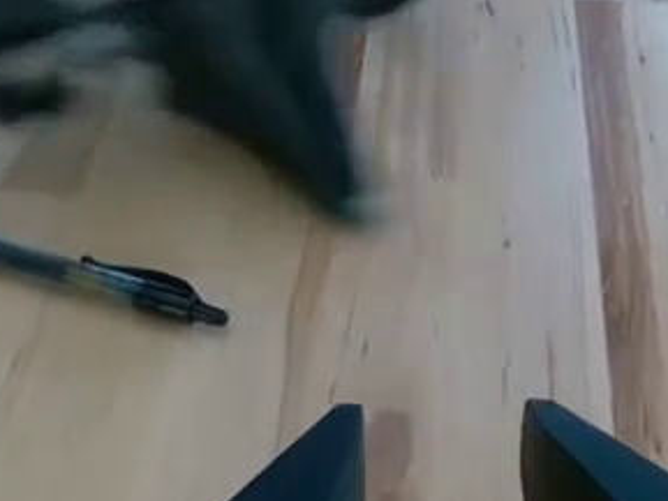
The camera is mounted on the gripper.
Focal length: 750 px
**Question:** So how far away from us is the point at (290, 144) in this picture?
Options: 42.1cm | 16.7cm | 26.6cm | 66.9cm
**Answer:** 26.6cm

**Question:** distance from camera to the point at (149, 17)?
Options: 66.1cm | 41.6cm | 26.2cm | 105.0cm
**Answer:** 26.2cm

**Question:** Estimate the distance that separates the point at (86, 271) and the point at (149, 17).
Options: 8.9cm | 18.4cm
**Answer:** 8.9cm

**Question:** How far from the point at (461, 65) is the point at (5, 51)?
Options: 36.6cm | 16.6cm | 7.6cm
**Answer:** 16.6cm

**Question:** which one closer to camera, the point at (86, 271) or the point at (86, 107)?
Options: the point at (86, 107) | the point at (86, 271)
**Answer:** the point at (86, 271)

